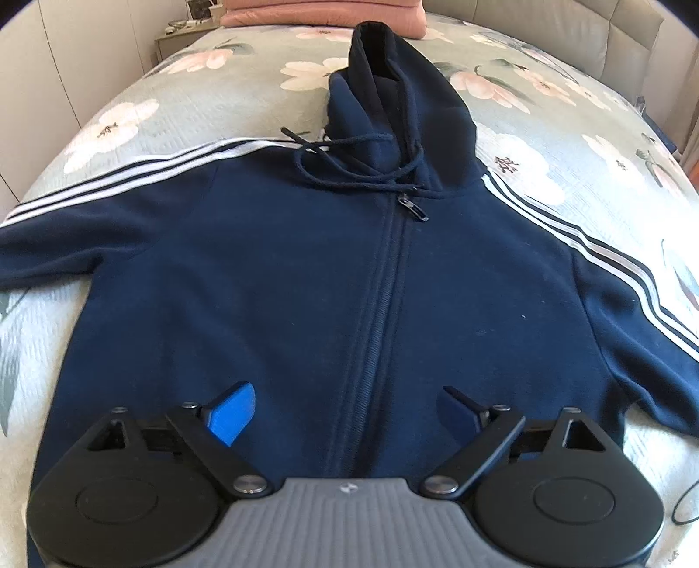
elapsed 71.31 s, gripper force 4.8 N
Q: Give the 3D distance separating the zip at column 385, row 306 and the hoodie at column 328, row 284. (Unit: centimetres) Round it. Just the number.
A: 5
Q: Is the surface at column 481, row 371 less than 34 centimetres from the camera?
A: yes
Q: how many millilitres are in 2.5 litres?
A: There are 2500 millilitres in 2.5 litres.
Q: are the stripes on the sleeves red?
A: No, they're white.
Q: Determine whether the surface at column 569, row 235 or the hoodie at column 328, row 284 is closer to the camera.
A: hoodie at column 328, row 284
Q: At what distance from the camera does the zip at column 385, row 306 appear? (Unit: centimetres) Round it. Just the number.
A: 25
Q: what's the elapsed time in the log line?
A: 71.31 s
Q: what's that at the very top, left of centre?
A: It's a stack of folded pink fabric, maybe bedding.
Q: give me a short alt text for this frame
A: Navy zip-up top laid out on a bed
